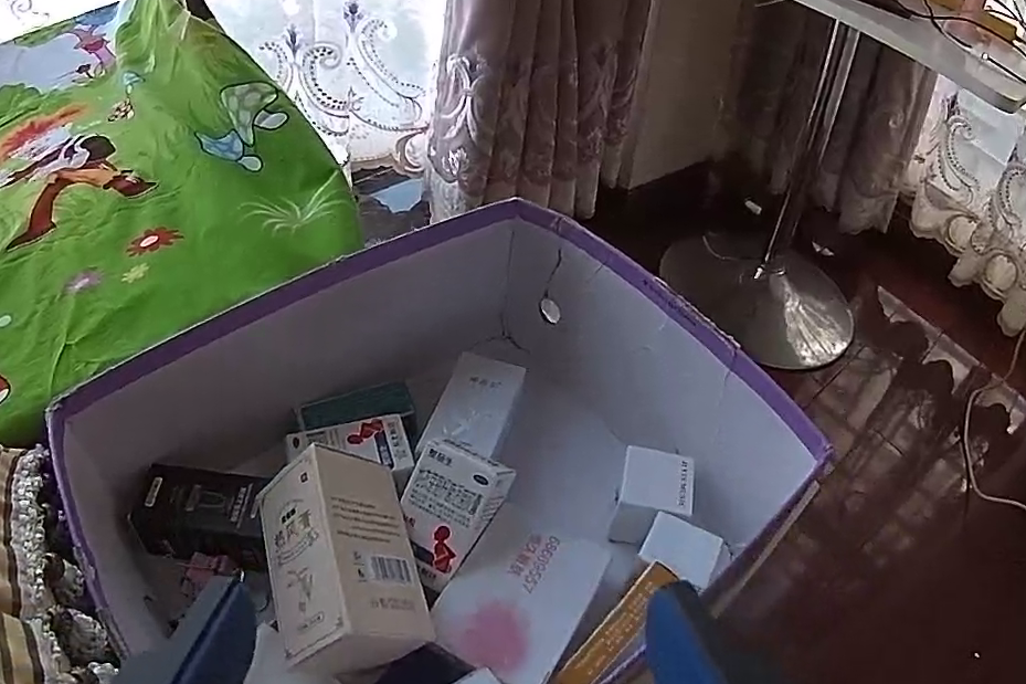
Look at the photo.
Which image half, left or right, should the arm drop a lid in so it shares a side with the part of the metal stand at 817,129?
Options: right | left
right
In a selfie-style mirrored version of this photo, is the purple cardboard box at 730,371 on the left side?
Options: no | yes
yes
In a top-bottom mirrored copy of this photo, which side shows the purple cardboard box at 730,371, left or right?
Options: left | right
right
